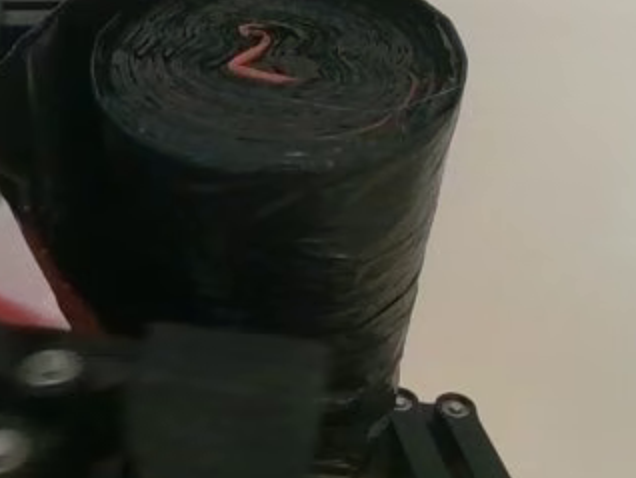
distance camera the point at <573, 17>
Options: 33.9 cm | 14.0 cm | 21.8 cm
21.8 cm
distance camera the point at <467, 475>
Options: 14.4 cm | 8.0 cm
14.4 cm
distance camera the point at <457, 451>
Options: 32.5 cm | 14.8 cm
14.8 cm
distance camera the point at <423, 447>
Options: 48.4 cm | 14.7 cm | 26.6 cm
14.7 cm
